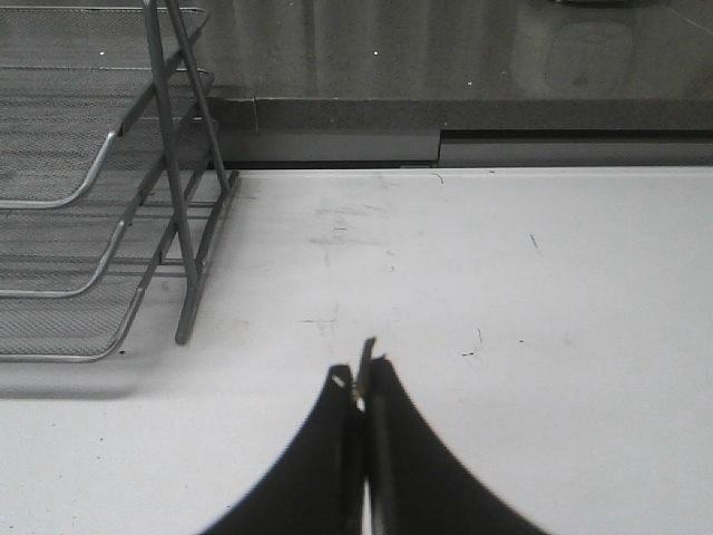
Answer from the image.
- How far must I push the gripper forward so the fingertips line up with the rack seen at (87, 167), in centimetres?
- approximately 27.7 centimeters
- What left-right shift would put the TCP in line with the rack seen at (87, 167), in centimetres?
- 18.7 centimeters to the left
